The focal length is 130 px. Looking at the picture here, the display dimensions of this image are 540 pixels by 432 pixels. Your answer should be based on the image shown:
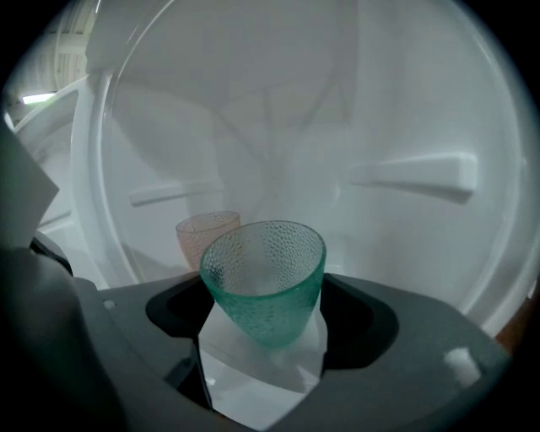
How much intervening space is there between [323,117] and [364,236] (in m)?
0.17

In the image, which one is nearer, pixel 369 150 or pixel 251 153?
pixel 369 150

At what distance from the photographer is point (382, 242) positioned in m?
0.14

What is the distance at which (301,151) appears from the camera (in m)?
0.16

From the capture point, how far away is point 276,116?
15.6cm

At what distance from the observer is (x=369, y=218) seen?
14.3 cm

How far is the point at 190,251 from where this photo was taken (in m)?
0.13

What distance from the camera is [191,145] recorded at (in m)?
0.16

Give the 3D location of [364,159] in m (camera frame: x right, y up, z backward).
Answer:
(0.119, 0.065, -0.129)

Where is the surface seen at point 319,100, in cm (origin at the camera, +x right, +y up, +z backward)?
(6.7, 14.6, -12.9)

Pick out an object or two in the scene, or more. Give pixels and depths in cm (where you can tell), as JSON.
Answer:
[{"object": "pink cup", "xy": [202, 236], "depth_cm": 12.1}, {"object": "green cup", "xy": [262, 283]}]

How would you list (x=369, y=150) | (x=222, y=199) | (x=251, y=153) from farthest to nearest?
(x=222, y=199) → (x=251, y=153) → (x=369, y=150)

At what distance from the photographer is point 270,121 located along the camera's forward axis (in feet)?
0.53

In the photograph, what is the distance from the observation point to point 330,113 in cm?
13.0

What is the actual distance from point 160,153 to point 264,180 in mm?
149

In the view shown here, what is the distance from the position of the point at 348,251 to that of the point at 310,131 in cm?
17.8

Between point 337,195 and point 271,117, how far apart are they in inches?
5.63

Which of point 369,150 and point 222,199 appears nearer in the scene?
point 369,150
